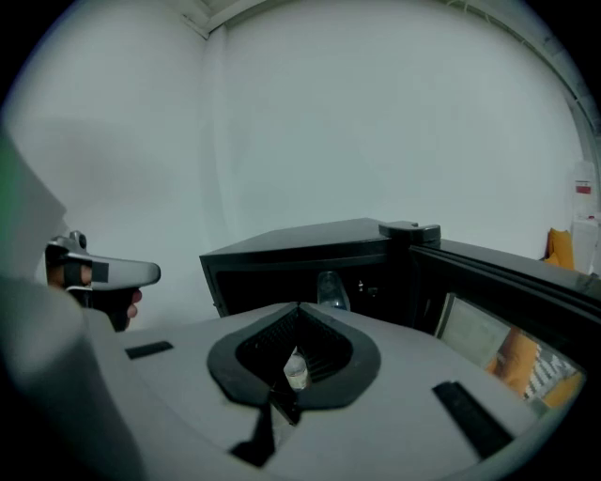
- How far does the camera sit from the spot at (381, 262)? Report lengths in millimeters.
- roughly 167 millimeters
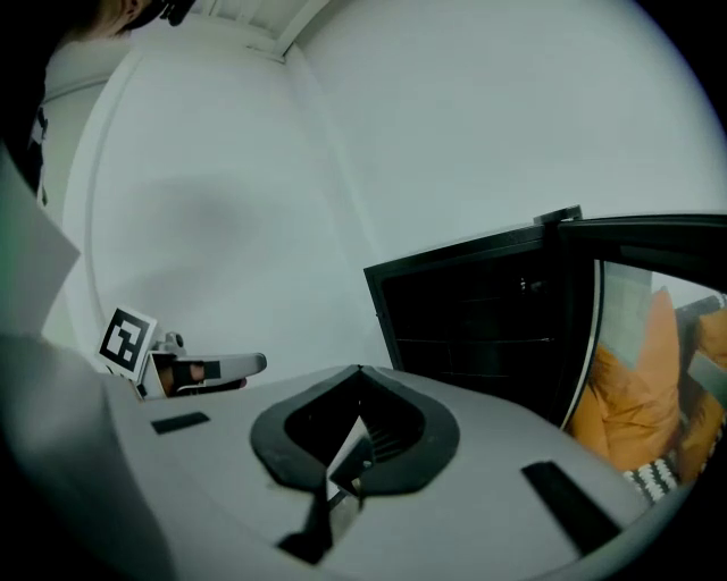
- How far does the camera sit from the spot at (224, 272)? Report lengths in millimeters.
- roughly 432 millimeters
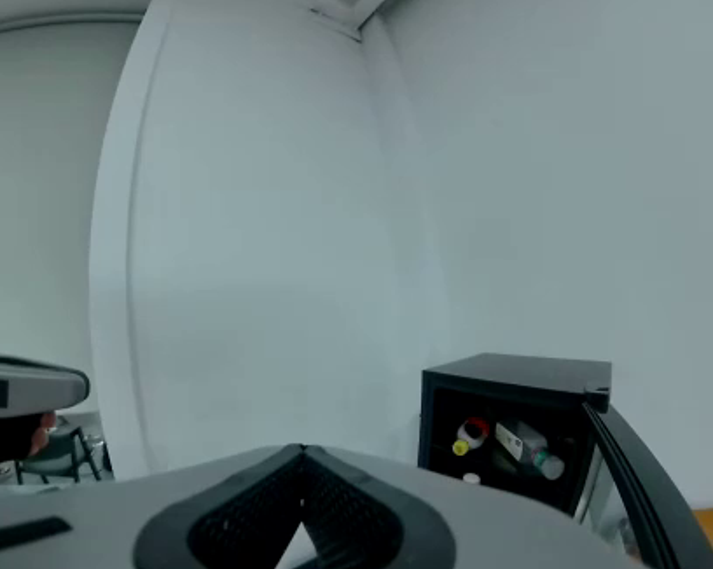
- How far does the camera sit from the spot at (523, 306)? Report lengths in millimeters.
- roughly 750 millimeters
